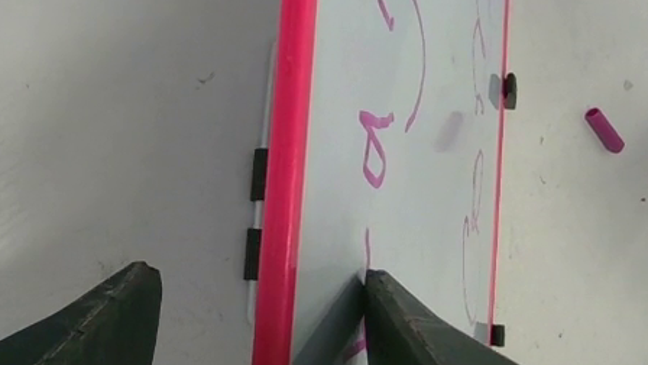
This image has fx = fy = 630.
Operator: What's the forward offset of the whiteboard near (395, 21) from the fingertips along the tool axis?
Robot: 5.3 cm
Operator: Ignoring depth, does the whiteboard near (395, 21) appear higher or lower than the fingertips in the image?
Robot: higher
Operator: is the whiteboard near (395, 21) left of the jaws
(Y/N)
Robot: N
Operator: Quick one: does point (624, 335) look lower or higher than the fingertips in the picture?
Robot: lower
